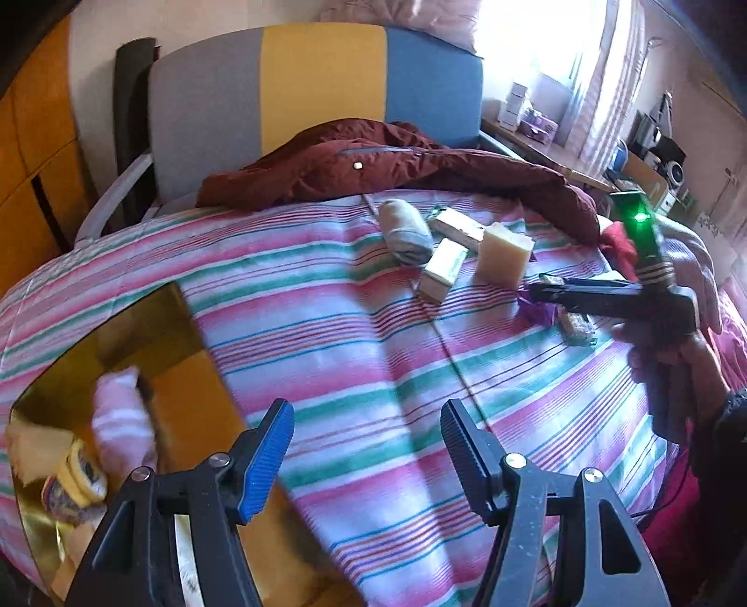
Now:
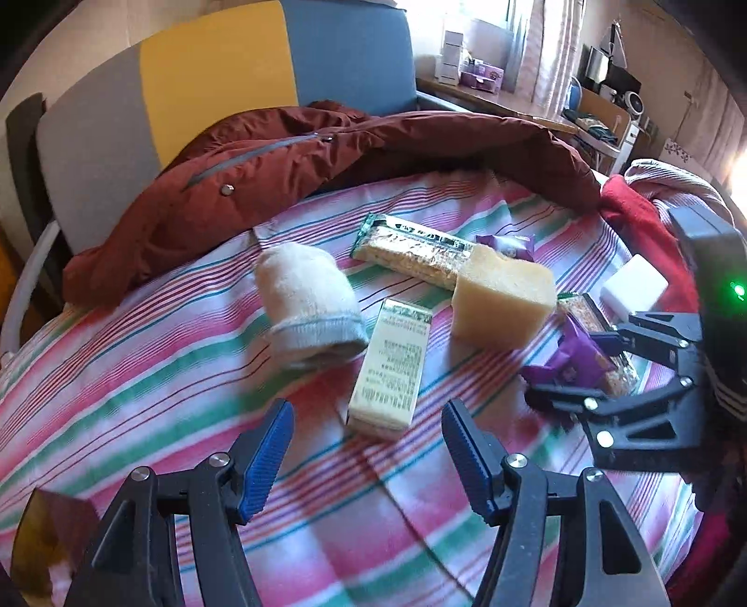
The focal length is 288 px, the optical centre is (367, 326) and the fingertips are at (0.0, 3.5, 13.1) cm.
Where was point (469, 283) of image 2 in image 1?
[489, 234]
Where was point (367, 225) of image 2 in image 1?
[435, 210]
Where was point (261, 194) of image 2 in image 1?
[375, 176]
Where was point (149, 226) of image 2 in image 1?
[307, 168]
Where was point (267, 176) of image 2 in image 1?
[381, 166]
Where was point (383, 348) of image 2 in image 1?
[440, 256]
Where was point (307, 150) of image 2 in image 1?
[405, 158]
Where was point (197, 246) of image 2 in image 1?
[328, 193]
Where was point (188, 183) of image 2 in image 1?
[338, 153]
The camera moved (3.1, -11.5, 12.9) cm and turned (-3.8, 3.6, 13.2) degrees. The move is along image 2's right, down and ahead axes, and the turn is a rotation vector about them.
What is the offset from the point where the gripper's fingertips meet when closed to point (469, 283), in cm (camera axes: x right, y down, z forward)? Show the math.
In image 1: (489, 234)
Lens distortion: too large to triangulate
Depth ~ 13.7 cm
Right of the camera ~ 5.2 cm
Down from the camera ~ -2.1 cm
Offset = (right, down, depth) - fingertips = (5.2, -2.1, 13.7) - (0.0, 3.5, 13.1) = (5.2, -5.6, 0.6) cm
Would the fingertips close on that exact spot? no
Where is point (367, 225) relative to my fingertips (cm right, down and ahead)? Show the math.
In image 1: (435, 210)
Lens distortion: too large to triangulate
Depth ~ 22.9 cm
Right of the camera ~ 0.0 cm
Down from the camera ~ -8.4 cm
Offset = (right, down, depth) - fingertips = (0.0, -8.4, 22.9) - (0.0, 3.5, 13.1) = (0.0, -11.9, 9.8) cm
Would the fingertips close on that exact spot? no
